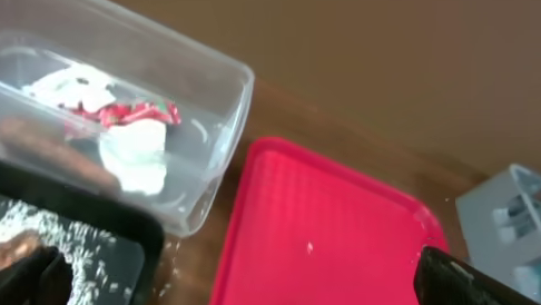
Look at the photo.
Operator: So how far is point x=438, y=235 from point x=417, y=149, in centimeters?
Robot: approx. 19.5 cm
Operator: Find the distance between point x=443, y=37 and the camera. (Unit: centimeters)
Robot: approx. 53.6 cm
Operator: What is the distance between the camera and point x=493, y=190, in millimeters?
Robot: approx. 563 mm
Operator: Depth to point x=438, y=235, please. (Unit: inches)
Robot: approx. 20.6 in
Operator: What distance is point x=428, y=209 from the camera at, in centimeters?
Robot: approx. 57.6 cm
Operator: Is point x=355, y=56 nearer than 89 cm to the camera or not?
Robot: yes
